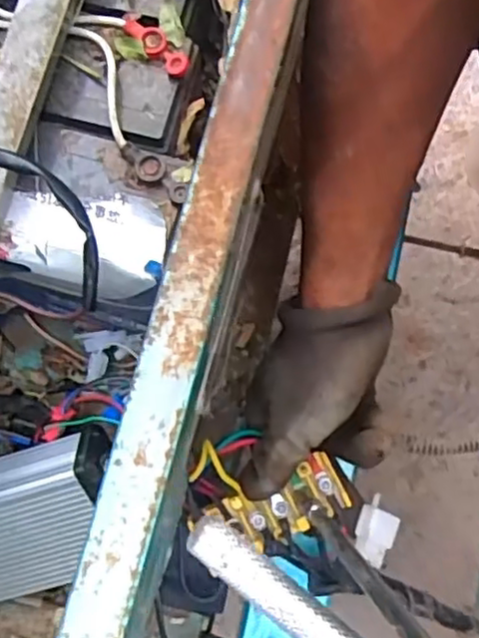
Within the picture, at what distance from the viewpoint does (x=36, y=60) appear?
1.262ft

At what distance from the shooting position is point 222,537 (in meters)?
0.139

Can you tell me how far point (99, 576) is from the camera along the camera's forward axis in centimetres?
21.2

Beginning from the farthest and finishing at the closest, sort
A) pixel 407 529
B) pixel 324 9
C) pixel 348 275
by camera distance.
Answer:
1. pixel 407 529
2. pixel 348 275
3. pixel 324 9

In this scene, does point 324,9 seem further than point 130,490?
Yes

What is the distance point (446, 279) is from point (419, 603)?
0.438 m

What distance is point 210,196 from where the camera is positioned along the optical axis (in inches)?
9.03

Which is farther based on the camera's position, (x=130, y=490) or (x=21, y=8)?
(x=21, y=8)

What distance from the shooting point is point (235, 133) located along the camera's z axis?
232 mm

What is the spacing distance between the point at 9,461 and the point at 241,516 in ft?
0.482

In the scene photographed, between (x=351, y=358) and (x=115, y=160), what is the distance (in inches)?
6.76

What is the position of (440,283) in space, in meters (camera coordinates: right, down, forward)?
(0.233, -0.043, 0.831)

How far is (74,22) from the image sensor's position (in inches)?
15.46

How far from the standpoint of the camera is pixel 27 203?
14.75 inches

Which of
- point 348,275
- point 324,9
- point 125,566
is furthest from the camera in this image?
point 348,275

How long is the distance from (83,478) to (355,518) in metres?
0.161

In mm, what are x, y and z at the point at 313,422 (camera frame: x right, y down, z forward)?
(40, 56, 391)

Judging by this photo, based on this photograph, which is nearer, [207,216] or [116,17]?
[207,216]

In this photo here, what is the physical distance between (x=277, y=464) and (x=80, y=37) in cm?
27.5

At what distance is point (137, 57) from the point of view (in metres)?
0.393

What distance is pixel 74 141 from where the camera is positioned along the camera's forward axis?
387mm

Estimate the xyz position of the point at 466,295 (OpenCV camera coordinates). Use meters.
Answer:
(0.262, -0.029, 0.830)

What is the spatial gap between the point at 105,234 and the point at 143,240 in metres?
0.022
